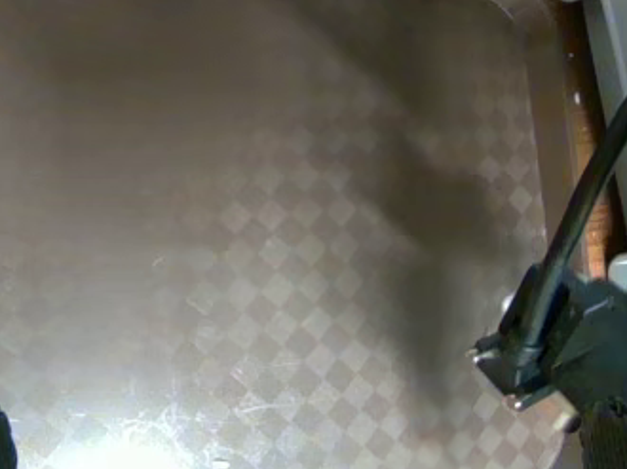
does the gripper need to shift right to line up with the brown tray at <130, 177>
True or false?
False
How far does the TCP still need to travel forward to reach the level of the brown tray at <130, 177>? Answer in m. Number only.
0.184
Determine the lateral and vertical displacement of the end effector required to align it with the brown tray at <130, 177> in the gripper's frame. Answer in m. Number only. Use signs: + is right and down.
(-0.073, 0.035)
